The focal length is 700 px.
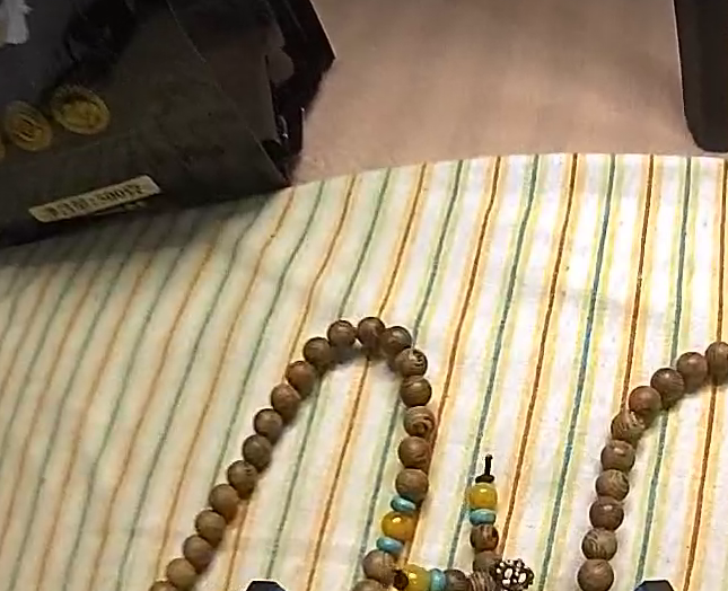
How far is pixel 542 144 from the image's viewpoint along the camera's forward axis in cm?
17.8

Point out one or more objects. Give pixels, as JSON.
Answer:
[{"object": "long wooden bead necklace", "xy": [588, 569]}]

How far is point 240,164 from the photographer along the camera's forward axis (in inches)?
7.08

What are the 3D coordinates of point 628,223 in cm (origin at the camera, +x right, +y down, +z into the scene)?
(6.0, -1.8, 15.2)

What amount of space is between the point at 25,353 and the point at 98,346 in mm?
29

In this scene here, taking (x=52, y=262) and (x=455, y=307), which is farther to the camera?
(x=52, y=262)

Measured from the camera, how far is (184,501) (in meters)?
0.148

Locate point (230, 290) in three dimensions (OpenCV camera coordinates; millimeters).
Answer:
(-34, -2, 176)

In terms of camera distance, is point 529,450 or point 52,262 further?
point 52,262

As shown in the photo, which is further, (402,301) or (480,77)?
(480,77)

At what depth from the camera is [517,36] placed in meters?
0.206

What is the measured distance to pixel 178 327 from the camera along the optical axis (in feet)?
0.575

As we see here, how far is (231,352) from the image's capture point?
0.165m

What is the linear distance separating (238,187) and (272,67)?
34 millimetres

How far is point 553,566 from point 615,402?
36 millimetres

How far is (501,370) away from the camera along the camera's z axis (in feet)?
0.466

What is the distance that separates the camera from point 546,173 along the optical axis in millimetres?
164

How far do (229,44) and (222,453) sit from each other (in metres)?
0.096
